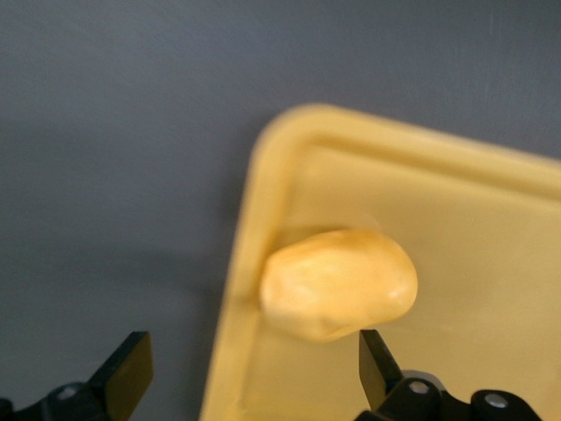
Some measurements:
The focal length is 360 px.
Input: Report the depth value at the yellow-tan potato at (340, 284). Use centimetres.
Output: 21.6 centimetres.
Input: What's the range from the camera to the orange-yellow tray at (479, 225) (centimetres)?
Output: 25.1 centimetres.
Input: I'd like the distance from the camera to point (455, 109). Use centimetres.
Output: 23.0 centimetres.
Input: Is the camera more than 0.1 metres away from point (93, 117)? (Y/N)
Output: Y.
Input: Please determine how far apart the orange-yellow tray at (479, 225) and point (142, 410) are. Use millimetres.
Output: 297 millimetres.
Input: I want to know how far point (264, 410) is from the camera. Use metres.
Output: 0.284 metres.
